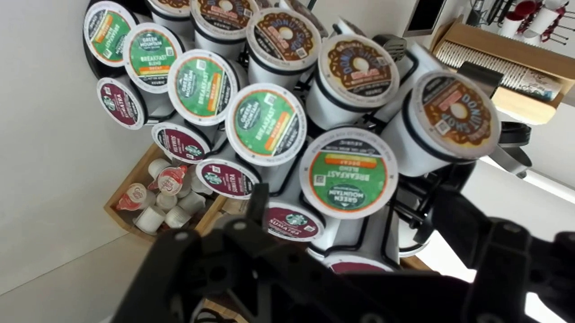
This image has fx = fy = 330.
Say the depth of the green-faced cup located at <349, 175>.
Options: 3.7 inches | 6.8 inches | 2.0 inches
6.8 inches
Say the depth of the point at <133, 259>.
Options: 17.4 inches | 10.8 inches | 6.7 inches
17.4 inches
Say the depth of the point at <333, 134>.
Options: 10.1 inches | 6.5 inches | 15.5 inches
6.5 inches
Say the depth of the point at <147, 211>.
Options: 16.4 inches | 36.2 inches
16.4 inches
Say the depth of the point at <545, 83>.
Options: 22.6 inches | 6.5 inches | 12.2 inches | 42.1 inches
42.1 inches
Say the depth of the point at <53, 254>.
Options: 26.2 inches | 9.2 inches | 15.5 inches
15.5 inches
